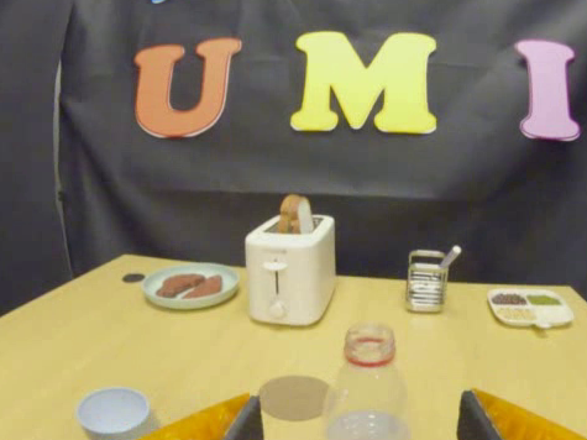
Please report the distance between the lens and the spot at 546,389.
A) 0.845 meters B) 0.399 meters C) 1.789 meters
B
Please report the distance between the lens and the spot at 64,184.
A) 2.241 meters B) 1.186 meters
B
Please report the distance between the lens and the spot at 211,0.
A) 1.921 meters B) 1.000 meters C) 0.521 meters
B
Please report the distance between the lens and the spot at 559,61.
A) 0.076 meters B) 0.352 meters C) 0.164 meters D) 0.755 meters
D
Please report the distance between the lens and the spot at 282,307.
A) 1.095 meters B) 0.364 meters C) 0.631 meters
C
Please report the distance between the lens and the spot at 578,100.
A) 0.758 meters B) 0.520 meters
A
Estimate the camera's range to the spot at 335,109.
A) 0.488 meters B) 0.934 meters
B
